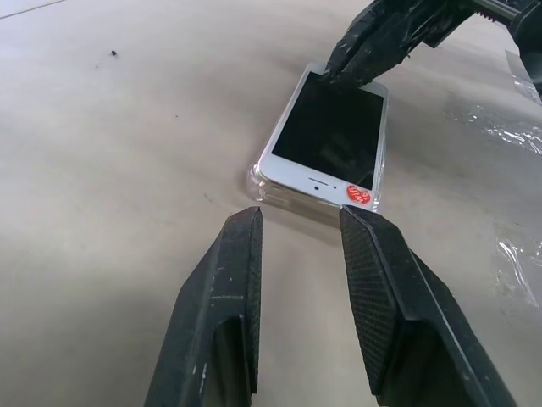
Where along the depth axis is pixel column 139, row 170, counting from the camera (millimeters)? 136 millimeters.
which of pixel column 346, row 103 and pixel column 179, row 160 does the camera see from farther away Pixel column 346, row 103 is deeper.
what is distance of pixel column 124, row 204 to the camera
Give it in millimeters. 123 millimeters from the camera.
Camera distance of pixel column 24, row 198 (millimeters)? That's 116 millimeters.
